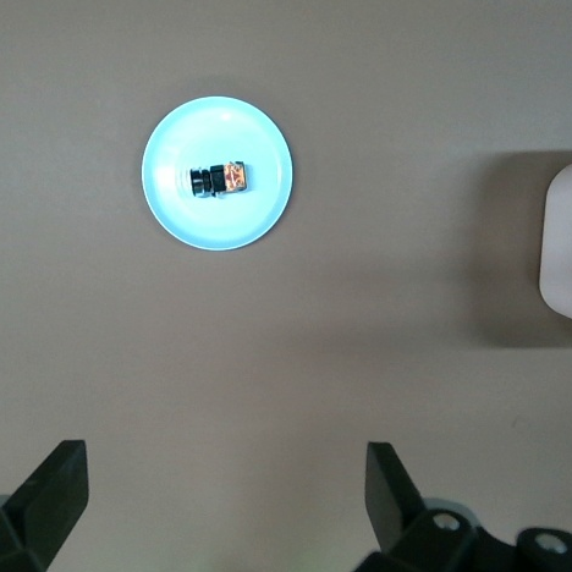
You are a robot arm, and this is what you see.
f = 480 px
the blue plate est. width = 18.5 centimetres.
